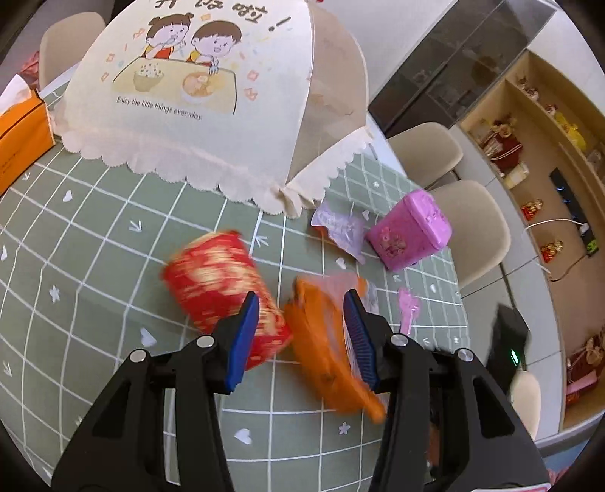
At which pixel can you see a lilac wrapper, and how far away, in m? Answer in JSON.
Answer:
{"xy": [340, 227], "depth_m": 0.298}

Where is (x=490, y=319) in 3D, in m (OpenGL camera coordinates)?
(0.821, -0.336, -0.710)

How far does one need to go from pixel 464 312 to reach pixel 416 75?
1.637 m

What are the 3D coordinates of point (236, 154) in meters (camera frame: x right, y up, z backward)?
(-0.069, 0.095, -0.234)

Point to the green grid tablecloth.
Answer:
(95, 235)

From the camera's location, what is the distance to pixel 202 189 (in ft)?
0.743

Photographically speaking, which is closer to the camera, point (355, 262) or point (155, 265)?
point (155, 265)

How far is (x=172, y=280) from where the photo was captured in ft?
0.430

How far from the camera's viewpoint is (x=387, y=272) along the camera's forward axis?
11.79 inches

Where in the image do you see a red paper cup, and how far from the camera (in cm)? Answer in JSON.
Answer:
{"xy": [223, 291], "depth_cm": 13.5}

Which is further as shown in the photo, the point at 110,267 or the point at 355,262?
the point at 355,262

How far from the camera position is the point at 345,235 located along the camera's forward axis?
0.294 metres

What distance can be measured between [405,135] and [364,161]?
3.041 ft

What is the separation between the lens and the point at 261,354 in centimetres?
13.5

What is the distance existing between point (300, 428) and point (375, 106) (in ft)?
6.605

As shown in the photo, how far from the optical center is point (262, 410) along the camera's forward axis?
151 millimetres

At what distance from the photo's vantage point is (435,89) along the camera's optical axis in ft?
3.495

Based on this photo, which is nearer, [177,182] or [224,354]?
[224,354]

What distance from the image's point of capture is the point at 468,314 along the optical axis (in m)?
0.816

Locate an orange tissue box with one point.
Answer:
(19, 129)

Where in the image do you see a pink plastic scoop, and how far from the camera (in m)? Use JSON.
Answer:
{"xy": [408, 309], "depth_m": 0.286}

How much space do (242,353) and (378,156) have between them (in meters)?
0.512

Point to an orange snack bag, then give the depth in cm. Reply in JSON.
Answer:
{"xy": [321, 352], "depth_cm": 15.8}
